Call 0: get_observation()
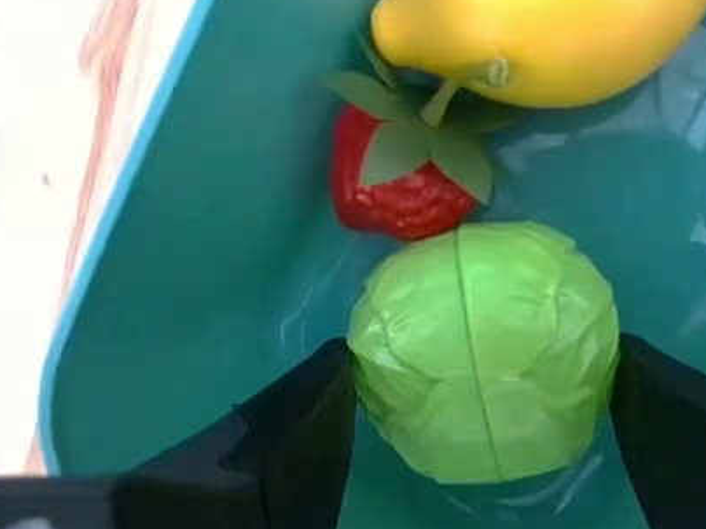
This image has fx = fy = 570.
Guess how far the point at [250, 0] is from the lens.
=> 8.4 cm
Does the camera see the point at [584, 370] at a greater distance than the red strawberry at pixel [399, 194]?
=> no
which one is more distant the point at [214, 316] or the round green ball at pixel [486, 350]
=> the point at [214, 316]
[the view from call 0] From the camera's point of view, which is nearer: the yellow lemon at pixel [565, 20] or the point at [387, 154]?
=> the yellow lemon at pixel [565, 20]
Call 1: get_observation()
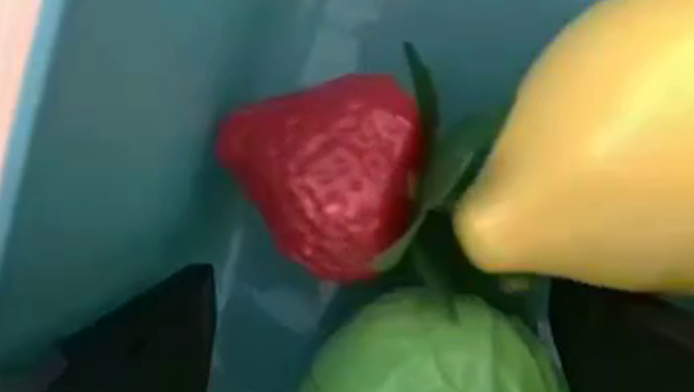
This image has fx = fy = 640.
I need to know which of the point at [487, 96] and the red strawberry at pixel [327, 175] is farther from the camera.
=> the point at [487, 96]
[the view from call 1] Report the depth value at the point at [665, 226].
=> 7.5 cm
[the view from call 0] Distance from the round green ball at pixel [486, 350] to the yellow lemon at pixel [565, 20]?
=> 5.0 cm
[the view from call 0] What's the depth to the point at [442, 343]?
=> 8.5 cm
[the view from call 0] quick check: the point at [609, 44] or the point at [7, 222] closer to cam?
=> the point at [609, 44]
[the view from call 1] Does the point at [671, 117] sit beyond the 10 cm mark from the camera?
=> no
